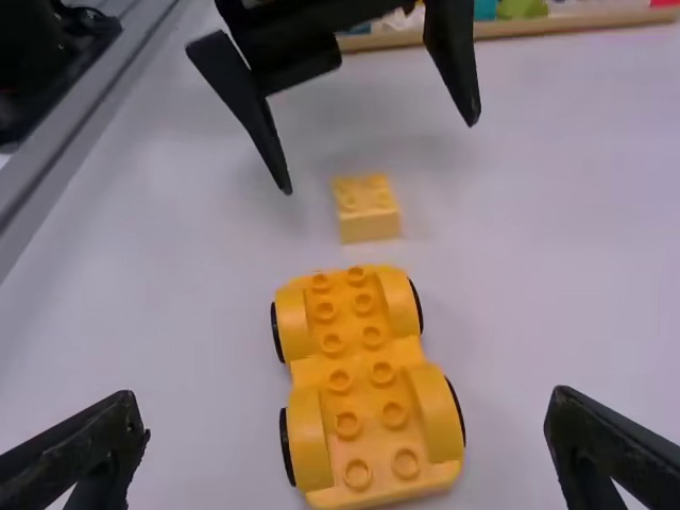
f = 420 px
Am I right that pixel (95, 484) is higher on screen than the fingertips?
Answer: no
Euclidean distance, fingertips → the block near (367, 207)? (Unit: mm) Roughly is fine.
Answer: 138
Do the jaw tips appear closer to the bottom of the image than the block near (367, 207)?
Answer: yes
